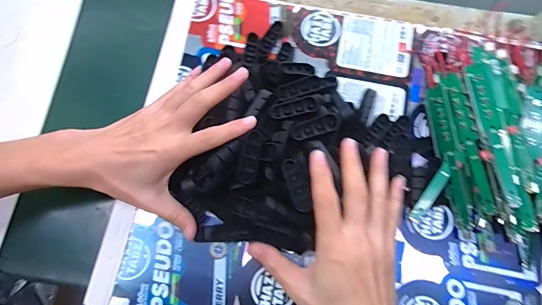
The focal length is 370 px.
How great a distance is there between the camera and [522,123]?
346 millimetres

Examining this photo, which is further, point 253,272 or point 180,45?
point 180,45

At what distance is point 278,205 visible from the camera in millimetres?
339

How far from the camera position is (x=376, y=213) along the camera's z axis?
1.073 ft

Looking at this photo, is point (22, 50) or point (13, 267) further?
point (22, 50)

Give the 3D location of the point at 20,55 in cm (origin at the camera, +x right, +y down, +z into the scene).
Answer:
(-29.2, -11.3, 42.6)

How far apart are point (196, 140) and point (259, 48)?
0.446ft

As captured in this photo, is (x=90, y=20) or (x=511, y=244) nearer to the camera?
(x=511, y=244)

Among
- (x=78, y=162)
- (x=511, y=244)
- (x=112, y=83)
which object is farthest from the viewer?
(x=112, y=83)

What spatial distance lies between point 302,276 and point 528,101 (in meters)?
0.272

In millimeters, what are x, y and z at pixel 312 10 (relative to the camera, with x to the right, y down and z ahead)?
(48, -166, 429)

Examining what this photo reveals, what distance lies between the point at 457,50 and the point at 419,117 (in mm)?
91

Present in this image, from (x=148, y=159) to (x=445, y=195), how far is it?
0.976 feet

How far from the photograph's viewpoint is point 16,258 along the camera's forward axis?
373mm

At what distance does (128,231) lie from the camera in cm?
37.0

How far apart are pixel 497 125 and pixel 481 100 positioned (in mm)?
28

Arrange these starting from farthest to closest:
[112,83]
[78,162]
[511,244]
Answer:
[112,83]
[511,244]
[78,162]

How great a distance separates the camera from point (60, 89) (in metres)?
0.417

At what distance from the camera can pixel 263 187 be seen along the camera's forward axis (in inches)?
13.76

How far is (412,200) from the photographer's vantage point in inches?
14.59

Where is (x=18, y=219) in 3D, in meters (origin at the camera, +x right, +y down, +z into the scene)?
(-0.262, 0.070, 0.380)

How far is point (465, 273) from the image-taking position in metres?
0.357

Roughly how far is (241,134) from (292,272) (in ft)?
0.428
